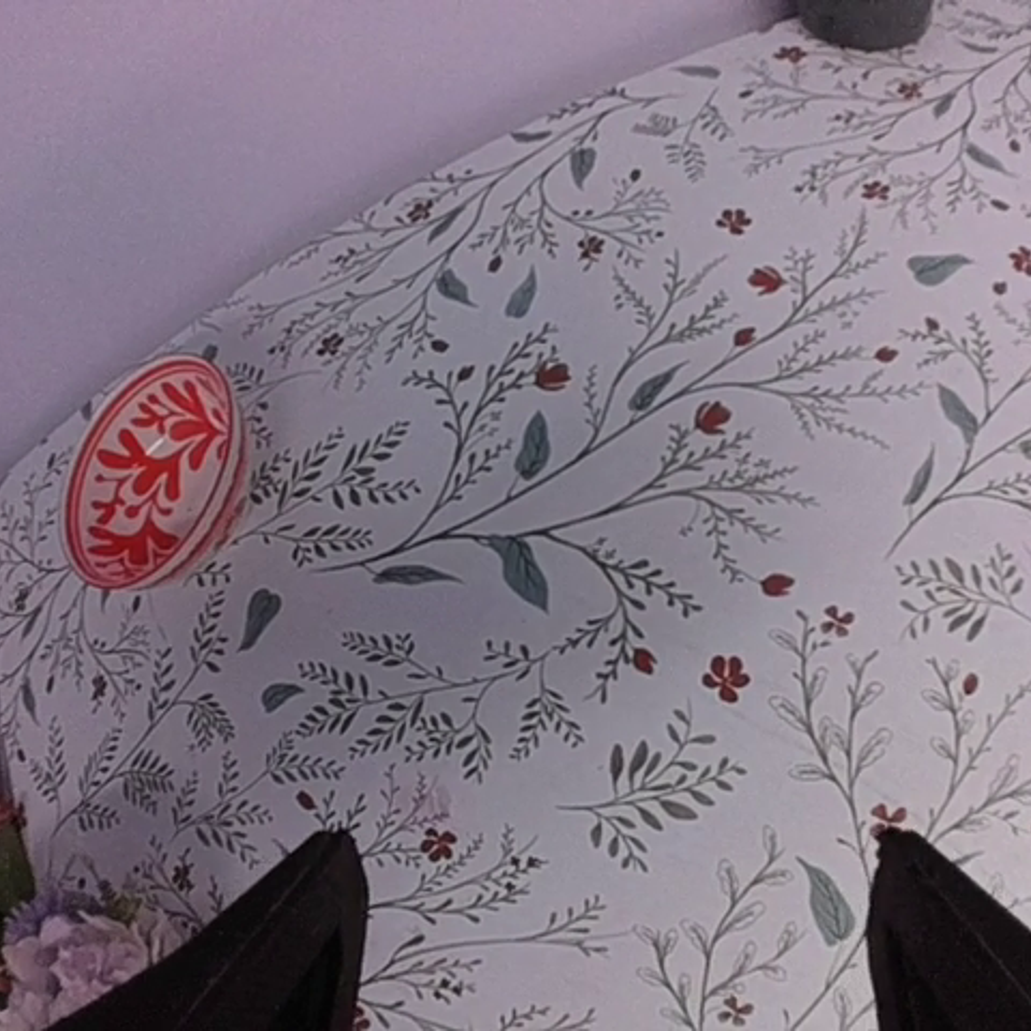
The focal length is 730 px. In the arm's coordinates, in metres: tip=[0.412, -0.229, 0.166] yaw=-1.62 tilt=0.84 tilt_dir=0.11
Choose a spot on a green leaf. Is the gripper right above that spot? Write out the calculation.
Green leaf: at (830, 911)
Going straight down, the gripper lands at: (697, 819)
Offset right in the image ≈ 0.046 m
Offset up in the image ≈ -0.036 m
Image right, in the arm's axes = (cos(yaw), sin(yaw)) = (cos(-1.62), sin(-1.62)) = (-0.049, -0.999)
Image up, in the arm's axes = (-sin(yaw), cos(yaw)) = (0.999, -0.049)
Move = offset right · image right + offset up · image up = 0.046 · (-0.049, -0.999) + (-0.036) · (0.999, -0.049) = (-0.038, -0.044) m
New position = tip + move = (0.412, -0.229) + (-0.038, -0.044) = (0.374, -0.273) m
Length of the move = √((-0.038)² + (-0.044)²) = 0.058 m
Lined up (within 0.02 m)? 0.058 ≥ 0.02, so no
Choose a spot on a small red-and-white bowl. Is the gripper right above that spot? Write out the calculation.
Small red-and-white bowl: at (157, 473)
Going straight down, the gripper lands at: (697, 819)
Offset right in the image ≈ -0.264 m
Offset up in the image ≈ 0.150 m
Image right, in the arm's axes = (cos(yaw), sin(yaw)) = (cos(-1.62), sin(-1.62)) = (-0.049, -0.999)
Image up, in the arm's axes = (-sin(yaw), cos(yaw)) = (0.999, -0.049)
Move = offset right · image right + offset up · image up = -0.264 · (-0.049, -0.999) + 0.150 · (0.999, -0.049) = (0.163, 0.256) m
New position = tip + move = (0.412, -0.229) + (0.163, 0.256) = (0.575, 0.027) m
Length of the move = √(0.163² + 0.256²) = 0.303 m
Lined up (within 0.02 m)? 0.303 ≥ 0.02, so no
